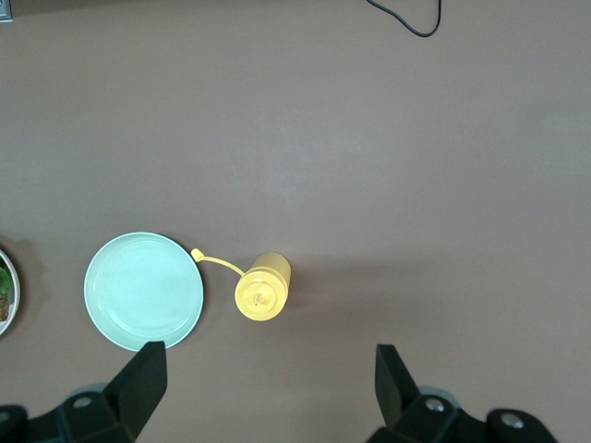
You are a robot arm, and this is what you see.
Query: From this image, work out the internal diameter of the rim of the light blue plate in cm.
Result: About 18.1 centimetres.
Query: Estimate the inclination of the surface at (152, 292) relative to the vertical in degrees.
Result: About 90°.
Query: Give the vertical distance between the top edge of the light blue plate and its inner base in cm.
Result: About 1.8 centimetres.
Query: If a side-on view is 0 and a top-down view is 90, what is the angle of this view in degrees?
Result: About 86°.
